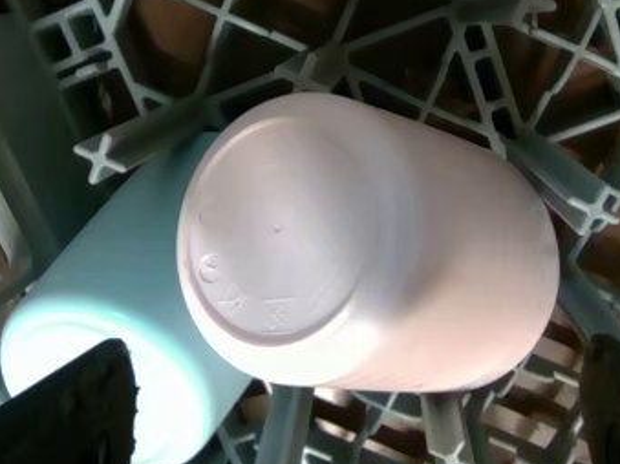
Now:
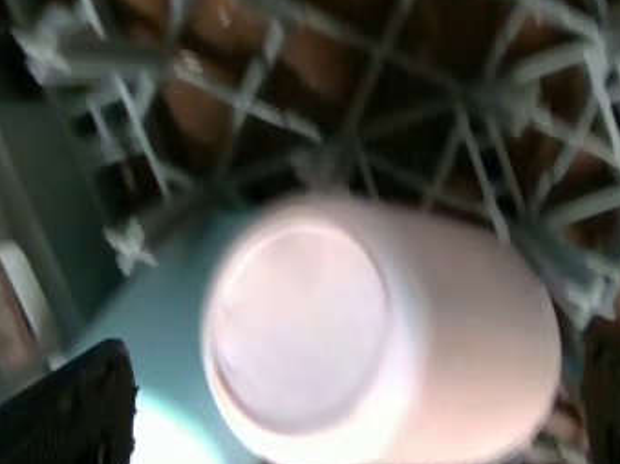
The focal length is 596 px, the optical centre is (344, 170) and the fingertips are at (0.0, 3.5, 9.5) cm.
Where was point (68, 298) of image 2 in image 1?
[41, 222]
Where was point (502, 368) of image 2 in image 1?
[498, 284]
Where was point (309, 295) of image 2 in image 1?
[289, 197]
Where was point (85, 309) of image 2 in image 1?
[59, 235]
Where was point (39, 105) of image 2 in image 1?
[1, 16]
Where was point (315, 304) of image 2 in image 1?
[295, 206]
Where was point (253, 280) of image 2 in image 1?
[228, 179]
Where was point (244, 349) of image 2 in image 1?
[219, 255]
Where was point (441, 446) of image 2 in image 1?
[434, 365]
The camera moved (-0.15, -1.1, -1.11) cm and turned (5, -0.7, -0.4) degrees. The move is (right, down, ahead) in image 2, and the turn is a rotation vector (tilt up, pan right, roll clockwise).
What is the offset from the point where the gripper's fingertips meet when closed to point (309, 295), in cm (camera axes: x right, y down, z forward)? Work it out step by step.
In image 1: (289, 197)
Lens distortion: small
Without the rotation = (289, 197) rotated by (-5, 0.7, 0.4) degrees = (296, 249)
Shift in y = 249 − 295 = -46 px
Pixels from centre = 249 − 170 = 79 px
Depth = (focal length × move down − pixels from centre × move ahead) / shift = (596 × (-1.1) − 79 × (-1.11)) / (-46) = (-655.6 − (-87.69)) / (-46) = -567.91 / (-46) = 12.3 cm
Right of the camera = (x − centre x) × depth / focal length = (309 − 344) × 12.3 / 596 = -0.7 cm
Down from the camera = (y − centre y) × depth / focal length = (295 − 170) × 12.3 / 596 = 2.6 cm
From the fingertips = (right, down, depth) − fingertips = (-0.7, 2.6, 12.3) − (0.0, 3.5, 9.5) = (-0.7, -0.9, 2.8) cm
Would the fingertips close on that exact spot? no
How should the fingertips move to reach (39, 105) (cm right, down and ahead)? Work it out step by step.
In image 1: (1, 16)
Lens distortion: small
Without the rotation = (1, 16) rotated by (-5, 0.7, 0.4) degrees = (18, 69)
Shift in y = 69 − 105 = -36 px
Pixels from centre = 69 − 170 = -101 px
Depth = (focal length × move down − pixels from centre × move ahead) / shift = (596 × (-1.1) − (-101) × (-1.11)) / (-36) = (-655.6 − 112.11) / (-36) = -767.71 / (-36) = 21.3 cm
Right of the camera = (x − centre x) × depth / focal length = (39 − 344) × 21.3 / 596 = -10.9 cm
Down from the camera = (y − centre y) × depth / focal length = (105 − 170) × 21.3 / 596 = -2.3 cm
From the fingertips = (right, down, depth) − fingertips = (-10.9, -2.3, 21.3) − (0.0, 3.5, 9.5) = (-10.9, -5.8, 11.8) cm
Would the fingertips close on that exact spot? no
